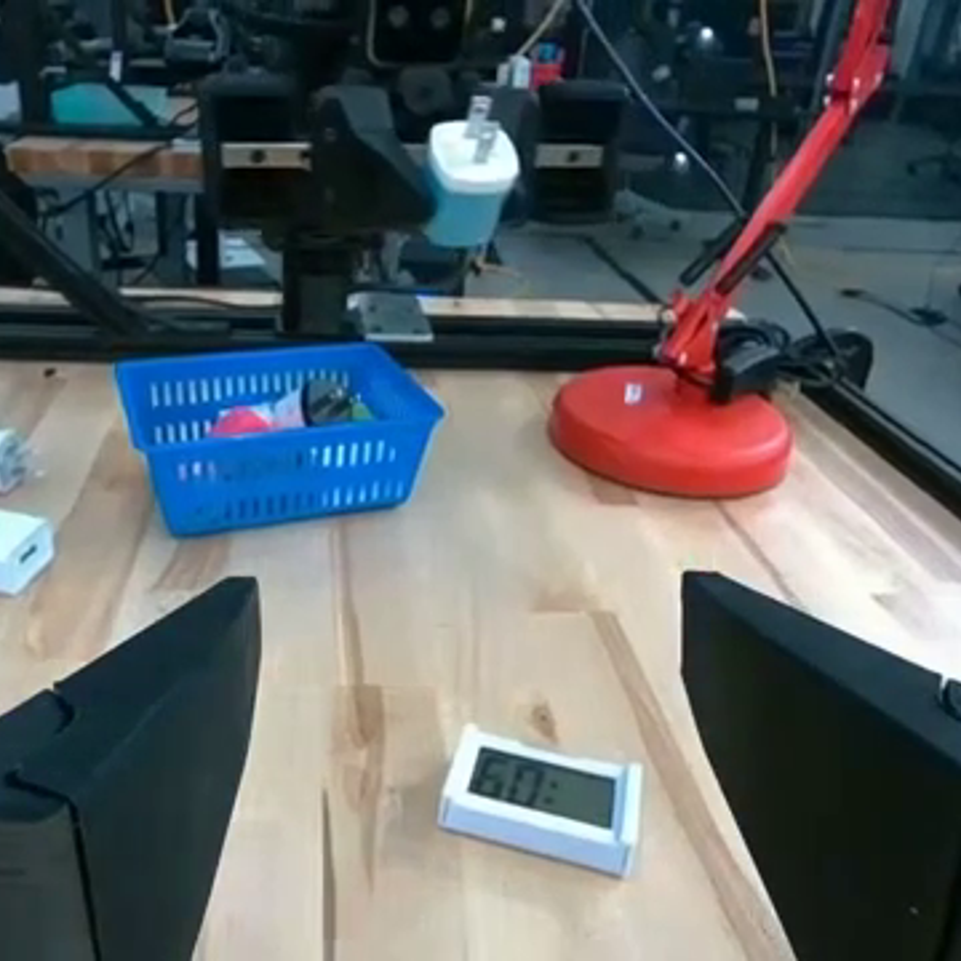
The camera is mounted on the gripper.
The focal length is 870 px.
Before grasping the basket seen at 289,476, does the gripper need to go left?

Yes.

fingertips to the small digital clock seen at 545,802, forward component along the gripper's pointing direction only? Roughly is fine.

The small digital clock seen at 545,802 is 13cm ahead.

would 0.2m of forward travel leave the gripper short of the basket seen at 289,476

Yes.

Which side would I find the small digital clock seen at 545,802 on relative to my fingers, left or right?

I'm going with right.

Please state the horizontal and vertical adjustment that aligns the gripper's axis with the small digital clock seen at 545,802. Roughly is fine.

You'd move 3cm to the right and 14cm down.

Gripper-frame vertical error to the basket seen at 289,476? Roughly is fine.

The gripper should go 10cm down.

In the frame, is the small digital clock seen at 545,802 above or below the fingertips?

The small digital clock seen at 545,802 appears below the fingertips in the frame.

